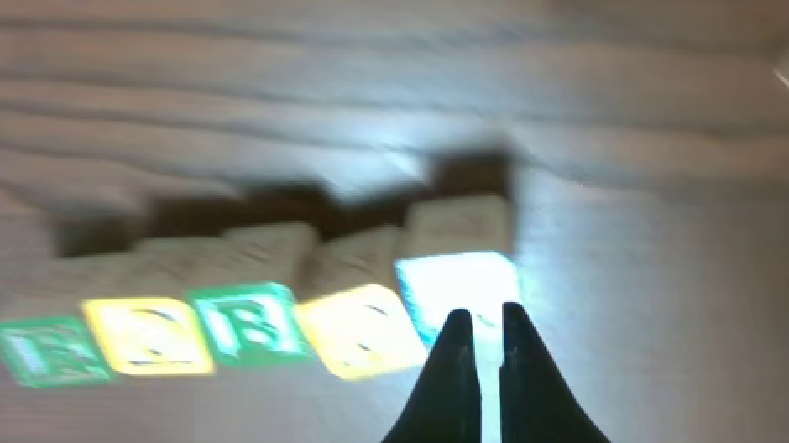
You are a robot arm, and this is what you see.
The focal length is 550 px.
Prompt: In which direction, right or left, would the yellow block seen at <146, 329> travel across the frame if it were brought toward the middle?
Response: right

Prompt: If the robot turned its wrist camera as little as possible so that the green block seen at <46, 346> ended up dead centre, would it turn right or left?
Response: left

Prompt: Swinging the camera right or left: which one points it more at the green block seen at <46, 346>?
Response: left

